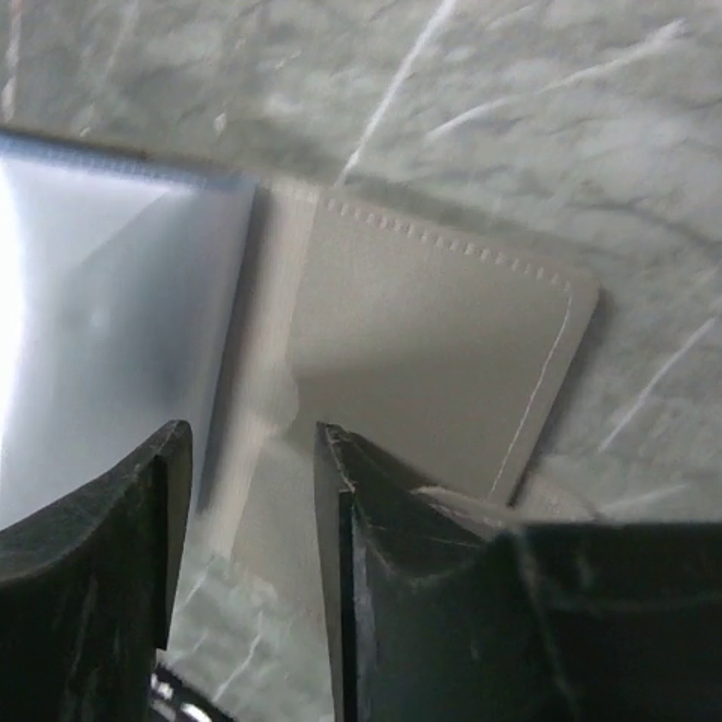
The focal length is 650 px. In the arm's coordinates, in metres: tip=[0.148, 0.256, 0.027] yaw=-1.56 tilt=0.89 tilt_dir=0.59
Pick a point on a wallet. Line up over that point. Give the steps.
Wallet: at (405, 327)
Going straight down, the gripper lands at: (295, 423)
Offset right in the image ≈ 0.028 m
Offset up in the image ≈ 0.026 m
Image right, in the arm's axes = (cos(yaw), sin(yaw)) = (cos(-1.56), sin(-1.56)) = (0.011, -1.000)
Image up, in the arm's axes = (-sin(yaw), cos(yaw)) = (1.000, 0.011)
Move = offset right × image right + offset up × image up = 0.028 × (0.011, -1.000) + 0.026 × (1.000, 0.011) = (0.026, -0.028) m
Goal = tip + move = (0.148, 0.256) + (0.026, -0.028) = (0.174, 0.228) m
Distance to move = √(0.026² + (-0.028)²) = 0.038 m
Lined up before moving (within 0.02 m)? 0.038 ≥ 0.02, so no
